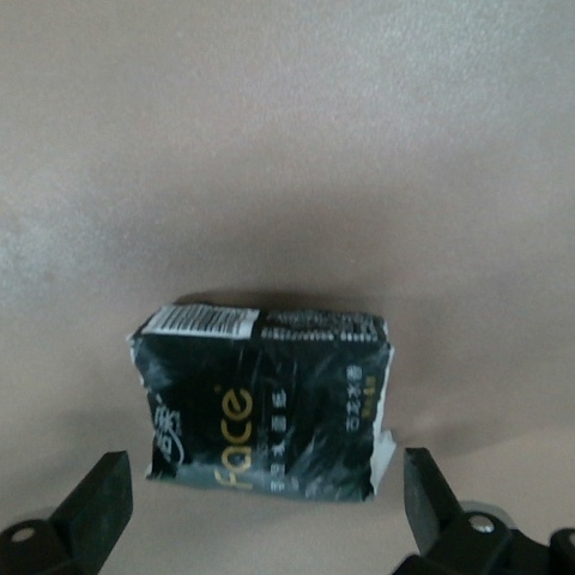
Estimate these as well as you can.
**Find the distance between the black snack packet @ (265,398) and the camera. I need it in millimeters.**
127 mm

**the black snack packet @ (265,398) broader than 110 mm
Reply YES or NO.**
NO

